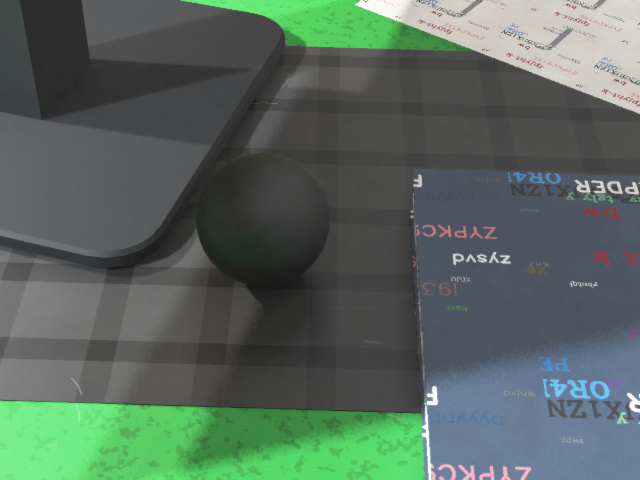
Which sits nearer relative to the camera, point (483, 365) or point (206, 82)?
point (483, 365)

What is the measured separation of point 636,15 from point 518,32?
0.078 meters

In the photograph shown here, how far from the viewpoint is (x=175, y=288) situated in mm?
460

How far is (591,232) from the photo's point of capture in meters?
0.463

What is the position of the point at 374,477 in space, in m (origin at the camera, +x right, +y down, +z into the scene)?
(0.020, 0.087, 0.389)

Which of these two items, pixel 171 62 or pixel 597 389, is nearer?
pixel 597 389

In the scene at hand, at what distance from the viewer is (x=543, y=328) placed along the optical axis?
41.9 centimetres

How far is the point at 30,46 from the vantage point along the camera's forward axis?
1.665 ft

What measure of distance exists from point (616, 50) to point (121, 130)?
11.38 inches

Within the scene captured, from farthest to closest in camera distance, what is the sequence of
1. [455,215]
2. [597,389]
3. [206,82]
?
1. [206,82]
2. [455,215]
3. [597,389]

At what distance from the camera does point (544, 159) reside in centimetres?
53.5

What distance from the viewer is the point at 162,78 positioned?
1.852 feet

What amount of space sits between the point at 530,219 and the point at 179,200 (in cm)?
16.0

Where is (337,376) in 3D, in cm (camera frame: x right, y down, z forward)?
(0.7, 5.5, 42.4)

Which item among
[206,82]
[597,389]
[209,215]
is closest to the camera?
[597,389]

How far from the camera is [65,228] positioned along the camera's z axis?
0.473 meters

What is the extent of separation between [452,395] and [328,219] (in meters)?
0.096

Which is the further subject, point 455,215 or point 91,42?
point 91,42

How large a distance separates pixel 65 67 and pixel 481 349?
270 millimetres

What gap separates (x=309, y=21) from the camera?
63.3cm

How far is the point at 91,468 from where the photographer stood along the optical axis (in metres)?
0.389

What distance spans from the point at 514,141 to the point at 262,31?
0.159 metres

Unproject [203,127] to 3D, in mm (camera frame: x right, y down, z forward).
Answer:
(-58, -56, 532)
